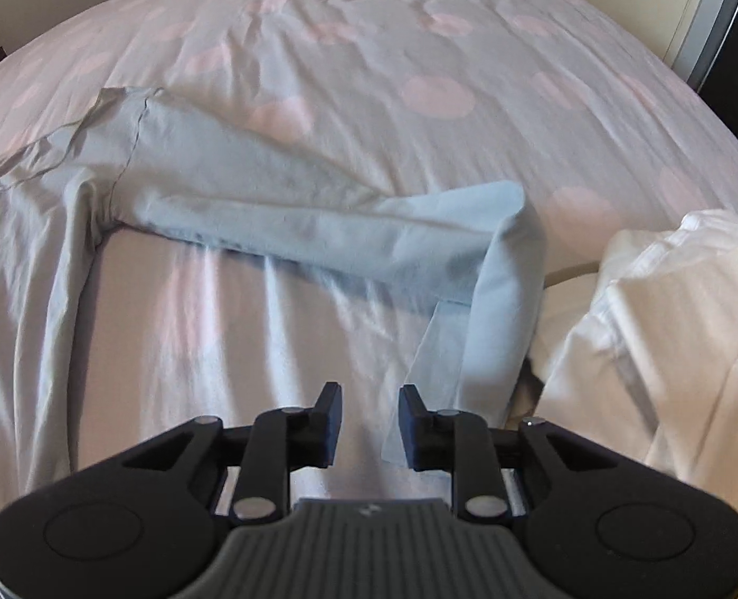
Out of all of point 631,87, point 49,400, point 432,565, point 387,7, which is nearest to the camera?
point 432,565

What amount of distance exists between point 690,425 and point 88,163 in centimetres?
49.8

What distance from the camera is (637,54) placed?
0.453 meters

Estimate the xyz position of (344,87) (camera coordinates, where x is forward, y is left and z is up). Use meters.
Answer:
(0.347, 0.024, 0.207)

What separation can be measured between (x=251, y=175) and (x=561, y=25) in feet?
1.842

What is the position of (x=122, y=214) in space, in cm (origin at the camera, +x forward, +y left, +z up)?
(26.5, 19.6, 6.7)

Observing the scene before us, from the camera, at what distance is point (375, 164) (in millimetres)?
296

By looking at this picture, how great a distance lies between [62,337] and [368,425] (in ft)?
0.700

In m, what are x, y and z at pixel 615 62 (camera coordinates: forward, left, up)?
(0.421, -0.364, 0.352)

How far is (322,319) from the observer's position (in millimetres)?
236

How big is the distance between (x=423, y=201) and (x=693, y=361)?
19.6cm

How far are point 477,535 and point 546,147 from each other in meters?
0.347

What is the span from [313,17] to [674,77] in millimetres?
592

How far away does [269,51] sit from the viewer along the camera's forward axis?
387mm

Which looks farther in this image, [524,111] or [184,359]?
[524,111]

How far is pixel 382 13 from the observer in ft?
1.433

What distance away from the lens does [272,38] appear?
40.4cm

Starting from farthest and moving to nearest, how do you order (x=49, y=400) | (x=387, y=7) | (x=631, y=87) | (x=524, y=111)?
(x=387, y=7) > (x=631, y=87) > (x=524, y=111) > (x=49, y=400)

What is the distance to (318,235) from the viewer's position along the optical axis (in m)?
0.241

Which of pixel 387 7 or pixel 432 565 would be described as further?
pixel 387 7

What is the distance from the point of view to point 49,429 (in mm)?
181

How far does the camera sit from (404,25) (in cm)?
41.8

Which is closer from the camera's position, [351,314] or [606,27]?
[351,314]
